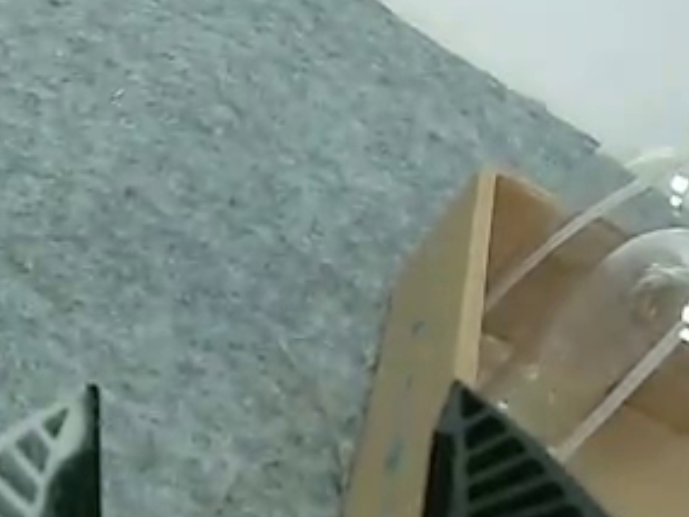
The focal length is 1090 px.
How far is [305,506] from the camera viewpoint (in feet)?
0.98

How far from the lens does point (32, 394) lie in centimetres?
28.1

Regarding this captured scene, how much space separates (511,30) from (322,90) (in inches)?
5.85

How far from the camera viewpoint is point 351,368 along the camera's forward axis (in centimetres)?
34.1

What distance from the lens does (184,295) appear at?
32.6 cm

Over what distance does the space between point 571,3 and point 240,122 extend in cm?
20.6

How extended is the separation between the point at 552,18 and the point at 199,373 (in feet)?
0.99

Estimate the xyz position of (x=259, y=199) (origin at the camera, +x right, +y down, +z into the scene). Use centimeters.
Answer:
(-2.9, -2.0, 37.1)

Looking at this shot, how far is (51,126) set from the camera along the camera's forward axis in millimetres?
348

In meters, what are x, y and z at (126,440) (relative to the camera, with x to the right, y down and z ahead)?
(-0.058, 0.049, 0.288)

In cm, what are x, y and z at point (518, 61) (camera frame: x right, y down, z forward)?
(8.5, -9.7, 54.8)

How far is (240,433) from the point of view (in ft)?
1.00

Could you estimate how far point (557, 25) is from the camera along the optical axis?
1.751 ft

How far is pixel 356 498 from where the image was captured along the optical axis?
11.92 inches

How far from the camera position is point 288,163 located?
1.285 ft

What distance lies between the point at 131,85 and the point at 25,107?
0.04 meters
